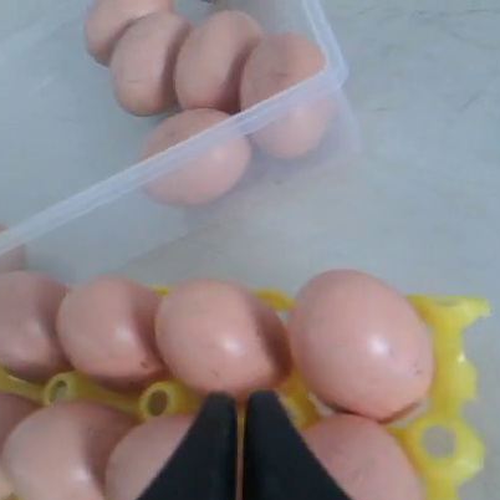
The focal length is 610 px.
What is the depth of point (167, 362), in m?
0.209
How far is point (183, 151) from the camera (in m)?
0.247
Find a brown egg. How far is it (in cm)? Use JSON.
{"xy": [362, 351], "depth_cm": 17.1}
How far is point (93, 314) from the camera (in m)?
0.223
